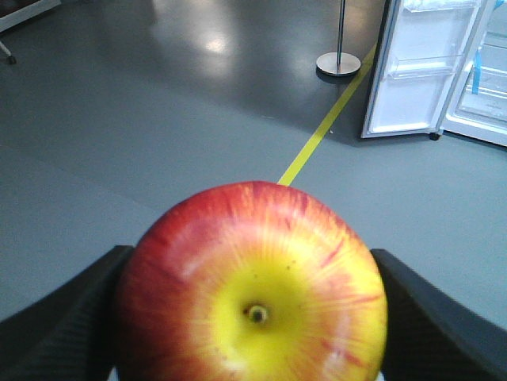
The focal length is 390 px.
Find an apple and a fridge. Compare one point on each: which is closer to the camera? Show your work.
Apple: at (250, 285), depth ~ 9.5 cm
Fridge: at (439, 77), depth ~ 166.0 cm
Depths: 9.5 < 166.0
Answer: apple
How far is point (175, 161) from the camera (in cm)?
188.0
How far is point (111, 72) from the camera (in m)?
2.525
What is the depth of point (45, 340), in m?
0.071
